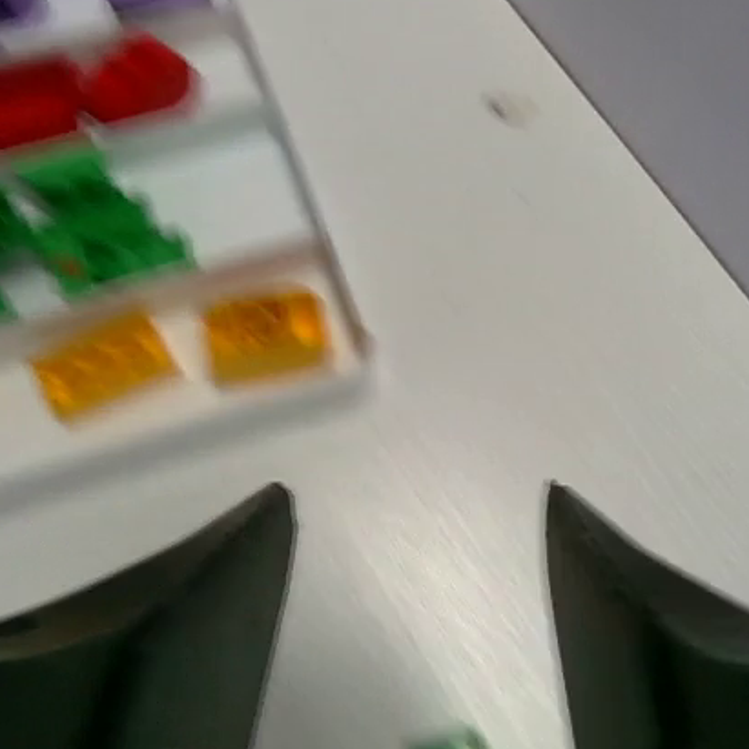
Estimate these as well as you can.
Operator: Swiping the green three-stud-long lego at (102, 237) toward the gripper: left or right, from the camera's view? Return JSON.
Robot: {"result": "right"}
Operator: Which direction, left or right, in the camera's frame, would you tell someone to slide the gripper so it sits level with the green three-stud-long lego at (102, 237) side to side? Return JSON.
Robot: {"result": "left"}
